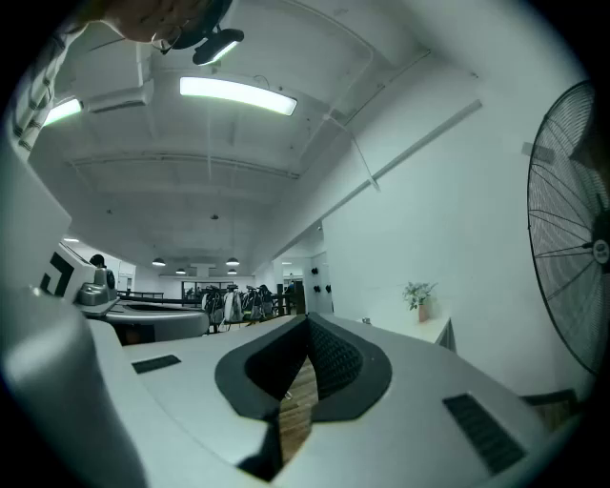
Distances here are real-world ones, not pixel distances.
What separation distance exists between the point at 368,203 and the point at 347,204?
1.107ft

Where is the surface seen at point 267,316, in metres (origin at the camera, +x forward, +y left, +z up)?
(2.181, 0.635, -1.210)

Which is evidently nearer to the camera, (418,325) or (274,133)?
(418,325)

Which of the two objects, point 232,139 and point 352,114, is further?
point 232,139

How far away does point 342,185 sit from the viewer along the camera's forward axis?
176.1 cm

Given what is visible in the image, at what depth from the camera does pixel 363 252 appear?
59.27 inches

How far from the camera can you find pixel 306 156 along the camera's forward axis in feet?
7.862

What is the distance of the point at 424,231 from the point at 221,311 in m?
2.396

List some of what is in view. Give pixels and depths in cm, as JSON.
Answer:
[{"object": "small potted plant", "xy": [418, 294], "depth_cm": 83.1}]

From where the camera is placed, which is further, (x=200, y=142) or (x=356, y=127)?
(x=200, y=142)

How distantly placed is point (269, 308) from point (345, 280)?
55.47 inches

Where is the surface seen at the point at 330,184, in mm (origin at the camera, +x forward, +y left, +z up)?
(2001, -357, 870)

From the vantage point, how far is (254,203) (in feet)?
12.691

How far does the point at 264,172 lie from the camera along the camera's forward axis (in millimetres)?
2720

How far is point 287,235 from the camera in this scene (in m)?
3.385

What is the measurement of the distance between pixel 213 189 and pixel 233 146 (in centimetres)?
140.6

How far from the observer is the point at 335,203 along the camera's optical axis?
1.872 m

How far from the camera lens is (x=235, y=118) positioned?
5.308 feet
